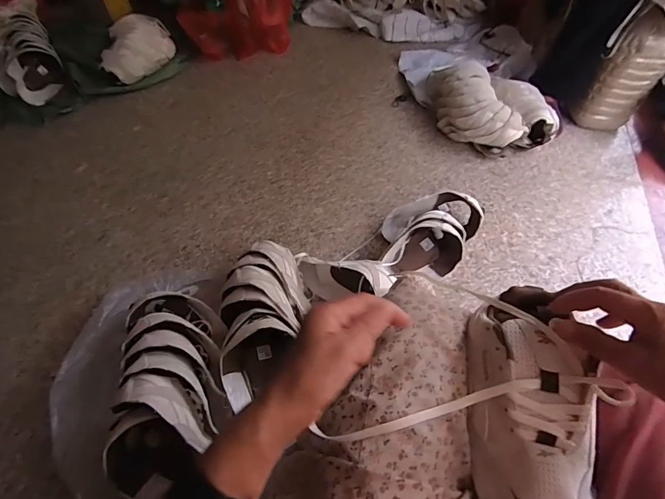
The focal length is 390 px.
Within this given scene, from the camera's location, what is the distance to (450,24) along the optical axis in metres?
1.634

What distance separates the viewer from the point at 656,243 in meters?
1.013

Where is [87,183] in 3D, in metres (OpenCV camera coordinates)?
(-0.663, -0.178, 1.042)

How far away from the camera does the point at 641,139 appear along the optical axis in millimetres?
1296

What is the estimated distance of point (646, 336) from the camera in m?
0.302

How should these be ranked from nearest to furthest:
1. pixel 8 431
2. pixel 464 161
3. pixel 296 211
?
pixel 8 431 < pixel 296 211 < pixel 464 161

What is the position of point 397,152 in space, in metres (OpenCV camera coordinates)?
(0.202, -0.305, 1.216)

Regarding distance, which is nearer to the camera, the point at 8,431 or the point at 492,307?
the point at 492,307

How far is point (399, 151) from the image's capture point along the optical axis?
3.988ft

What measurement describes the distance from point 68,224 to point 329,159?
0.737 metres

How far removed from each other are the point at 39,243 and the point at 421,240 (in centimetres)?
96.1

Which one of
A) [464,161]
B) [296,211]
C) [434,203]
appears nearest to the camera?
[434,203]

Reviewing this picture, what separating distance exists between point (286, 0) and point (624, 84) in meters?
1.212

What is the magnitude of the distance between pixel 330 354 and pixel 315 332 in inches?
0.89

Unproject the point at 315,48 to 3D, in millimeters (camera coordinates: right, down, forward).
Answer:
(-73, -849, 1632)

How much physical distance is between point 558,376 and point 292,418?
0.248m

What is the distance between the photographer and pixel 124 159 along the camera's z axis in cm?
109.5

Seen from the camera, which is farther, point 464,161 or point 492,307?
point 464,161

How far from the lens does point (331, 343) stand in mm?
286

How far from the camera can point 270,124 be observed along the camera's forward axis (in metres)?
1.263

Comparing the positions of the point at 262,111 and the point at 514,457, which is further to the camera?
the point at 262,111

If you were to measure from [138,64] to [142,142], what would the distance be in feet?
1.316

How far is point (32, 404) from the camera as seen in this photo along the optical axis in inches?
28.69
